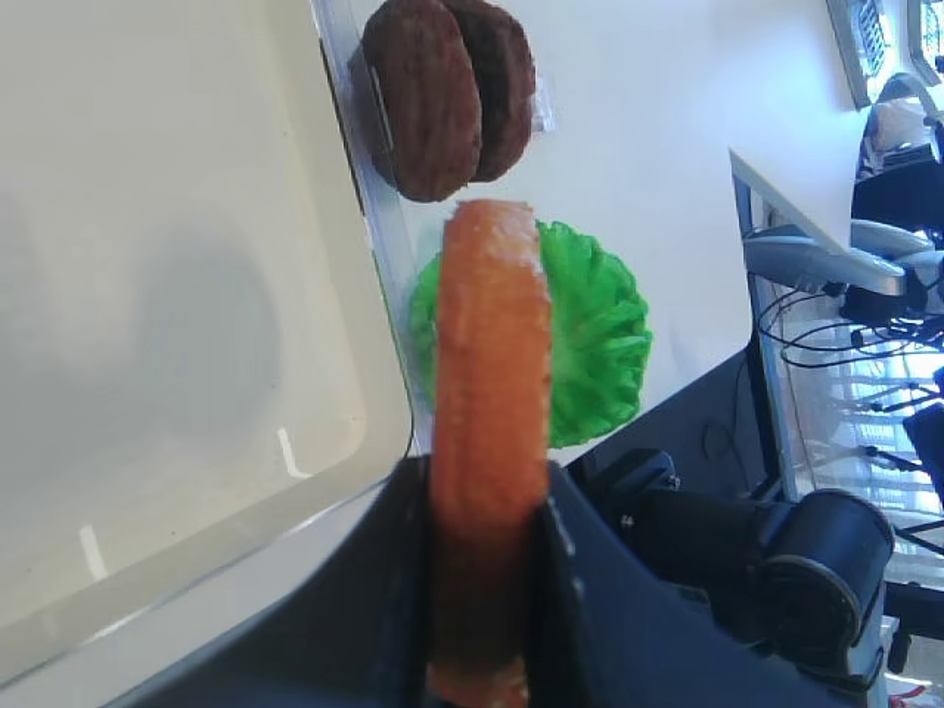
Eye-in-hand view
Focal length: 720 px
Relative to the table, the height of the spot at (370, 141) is 0.022 metres.
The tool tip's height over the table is 0.210 metres.
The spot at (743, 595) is 0.092 metres above the table.
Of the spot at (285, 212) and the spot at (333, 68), the spot at (285, 212) is lower.
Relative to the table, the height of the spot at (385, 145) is 0.028 metres.
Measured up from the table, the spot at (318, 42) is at 0.020 metres.
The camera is 0.294 metres above the table.
